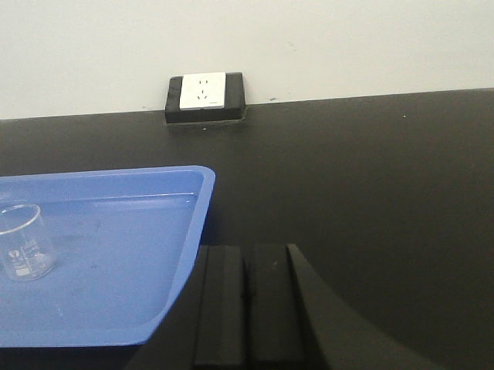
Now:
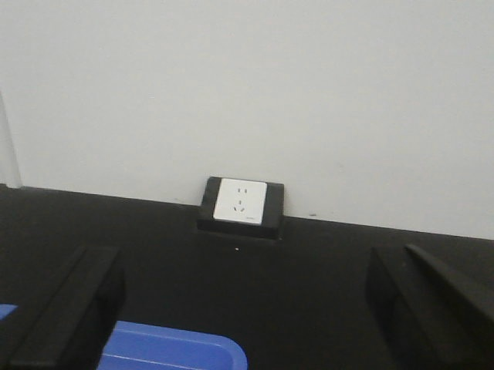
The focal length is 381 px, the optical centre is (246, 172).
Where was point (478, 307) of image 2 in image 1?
on the gripper
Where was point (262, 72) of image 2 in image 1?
out of view
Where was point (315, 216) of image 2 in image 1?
[275, 99]
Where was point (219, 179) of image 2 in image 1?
[180, 77]
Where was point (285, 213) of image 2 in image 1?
[247, 102]
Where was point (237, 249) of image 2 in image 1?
[204, 129]
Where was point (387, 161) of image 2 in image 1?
[331, 31]
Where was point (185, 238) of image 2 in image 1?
[156, 129]
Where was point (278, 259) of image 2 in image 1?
[243, 129]
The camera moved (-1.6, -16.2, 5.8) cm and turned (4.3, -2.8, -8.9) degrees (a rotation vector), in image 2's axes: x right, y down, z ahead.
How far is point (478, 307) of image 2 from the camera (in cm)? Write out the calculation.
Match in image 1: it moves with the camera, so can't triangulate
Estimated depth ≈ 7.6 cm
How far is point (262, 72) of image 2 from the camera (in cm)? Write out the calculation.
Match in image 1: out of view, so can't triangulate
Estimated depth ≈ 65.5 cm
